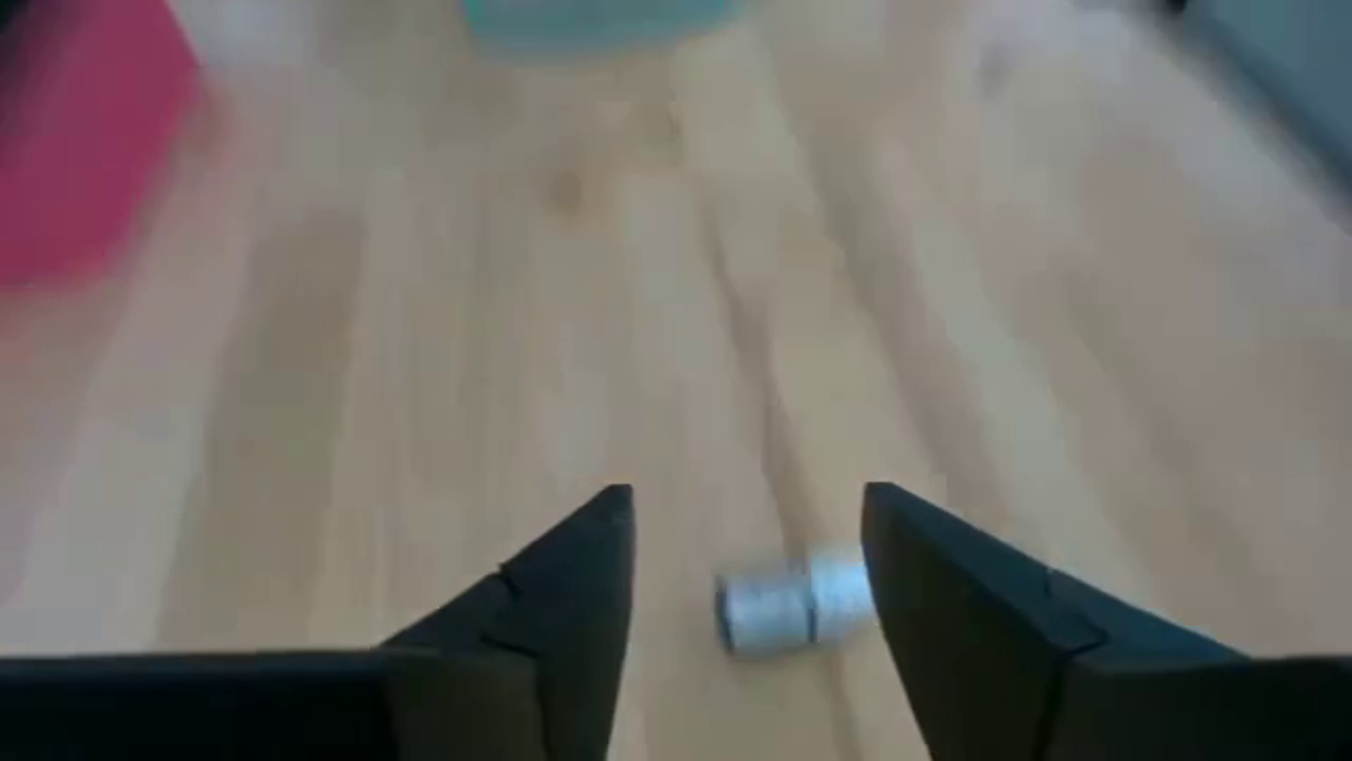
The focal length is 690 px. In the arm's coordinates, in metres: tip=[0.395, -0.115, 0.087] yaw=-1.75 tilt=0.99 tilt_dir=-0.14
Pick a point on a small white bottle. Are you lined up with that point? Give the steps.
Small white bottle: pixel (793, 603)
Where the gripper would land if it went straight down: (739, 656)
Error right in the picture ≈ 0.014 m
Error up in the picture ≈ 0.011 m
Picture right, in the arm's axes = (cos(yaw), sin(yaw)) = (cos(-1.75), sin(-1.75)) = (-0.178, -0.984)
Picture up, in the arm's axes = (-sin(yaw), cos(yaw)) = (0.984, -0.178)
Move = error right × picture right + error up × picture up = 0.014 × (-0.178, -0.984) + 0.011 × (0.984, -0.178) = (0.008, -0.016) m
Goal = tip + move = (0.395, -0.115) + (0.008, -0.016) = (0.403, -0.131) m
Length of the move = √(0.008² + (-0.016)²) = 0.018 m
Lined up (within 0.02 m)? 0.018 < 0.02, so yes
